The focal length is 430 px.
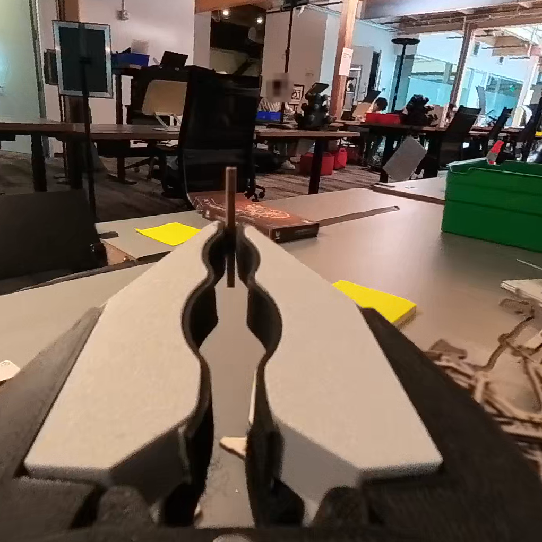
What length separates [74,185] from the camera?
2500 millimetres

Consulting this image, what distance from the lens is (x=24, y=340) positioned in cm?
28.8

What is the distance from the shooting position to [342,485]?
0.065 m

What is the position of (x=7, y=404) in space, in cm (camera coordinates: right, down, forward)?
(-4.6, 2.3, 7.0)

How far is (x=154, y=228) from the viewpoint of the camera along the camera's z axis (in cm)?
58.2

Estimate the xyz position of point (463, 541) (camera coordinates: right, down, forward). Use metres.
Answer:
(0.025, 0.035, 0.058)

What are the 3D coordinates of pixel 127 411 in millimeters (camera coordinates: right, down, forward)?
(-25, 24, 71)

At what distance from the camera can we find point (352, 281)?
1.508 ft

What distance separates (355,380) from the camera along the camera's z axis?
8.0 centimetres

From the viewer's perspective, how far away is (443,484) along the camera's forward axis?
65 millimetres

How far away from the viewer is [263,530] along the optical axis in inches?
2.09

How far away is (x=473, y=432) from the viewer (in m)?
0.072
